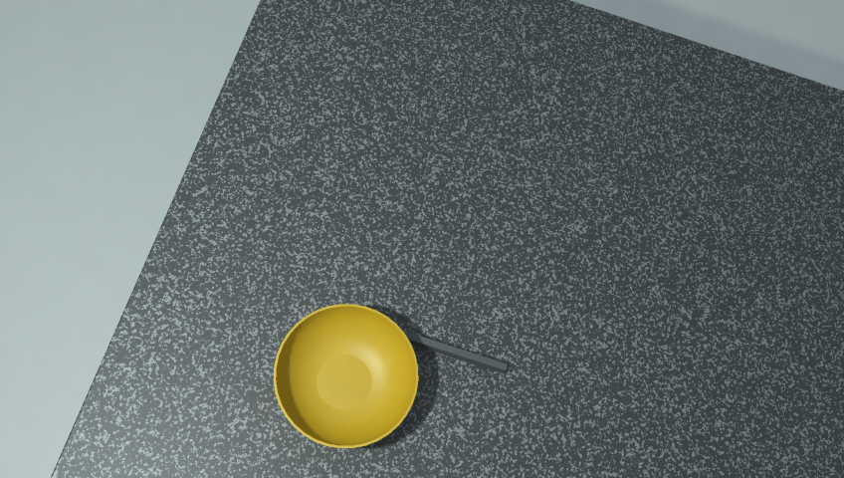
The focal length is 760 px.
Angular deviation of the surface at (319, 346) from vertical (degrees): 57
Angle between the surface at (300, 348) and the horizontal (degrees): 49
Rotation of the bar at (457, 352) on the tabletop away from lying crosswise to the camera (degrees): 16
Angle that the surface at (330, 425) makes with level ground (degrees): 37
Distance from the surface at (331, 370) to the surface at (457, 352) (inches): 6.8
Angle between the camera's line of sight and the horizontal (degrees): 68
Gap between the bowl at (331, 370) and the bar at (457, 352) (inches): 0.7
